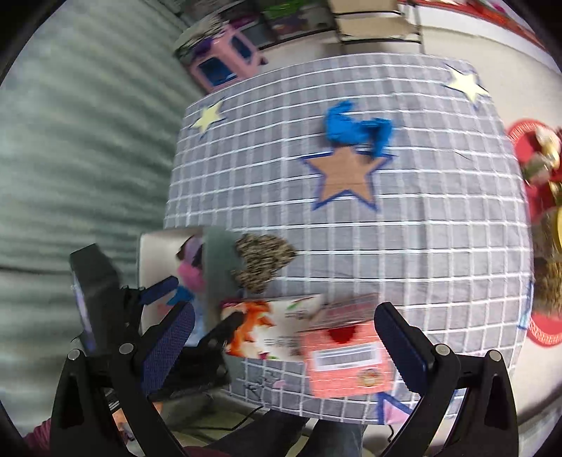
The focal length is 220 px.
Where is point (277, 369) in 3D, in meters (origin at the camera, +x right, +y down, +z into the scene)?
(-0.011, 0.228, 0.334)

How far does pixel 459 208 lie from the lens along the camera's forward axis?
0.250 meters

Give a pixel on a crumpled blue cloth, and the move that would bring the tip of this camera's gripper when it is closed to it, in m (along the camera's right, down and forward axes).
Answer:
(355, 128), offset (0.114, -0.215, 0.169)

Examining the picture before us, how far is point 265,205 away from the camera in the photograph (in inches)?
14.88

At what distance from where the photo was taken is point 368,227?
308 mm

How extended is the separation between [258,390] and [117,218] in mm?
775

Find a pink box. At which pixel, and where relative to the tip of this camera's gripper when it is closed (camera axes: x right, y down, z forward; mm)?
[348,361], offset (55, 69, 32)

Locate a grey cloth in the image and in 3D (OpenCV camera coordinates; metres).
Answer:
(421,218), at (0.206, -0.033, 0.276)

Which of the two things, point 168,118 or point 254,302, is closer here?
point 254,302

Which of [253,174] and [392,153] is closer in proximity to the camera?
[392,153]

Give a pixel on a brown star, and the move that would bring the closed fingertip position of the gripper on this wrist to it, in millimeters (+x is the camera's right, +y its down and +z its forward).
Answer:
(346, 174), offset (100, -143, 198)

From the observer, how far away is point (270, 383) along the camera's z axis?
332mm

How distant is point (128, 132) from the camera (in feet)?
2.182

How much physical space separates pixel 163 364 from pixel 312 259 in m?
0.282

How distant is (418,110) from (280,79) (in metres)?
0.299

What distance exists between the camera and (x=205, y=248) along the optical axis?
30.1 cm

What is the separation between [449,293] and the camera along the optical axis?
24.6 cm

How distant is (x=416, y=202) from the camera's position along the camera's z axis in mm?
280

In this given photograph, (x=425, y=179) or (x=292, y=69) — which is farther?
(x=292, y=69)

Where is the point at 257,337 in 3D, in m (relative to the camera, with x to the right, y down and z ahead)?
(-0.036, 0.139, 0.286)

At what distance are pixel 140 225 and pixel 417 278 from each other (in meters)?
0.948
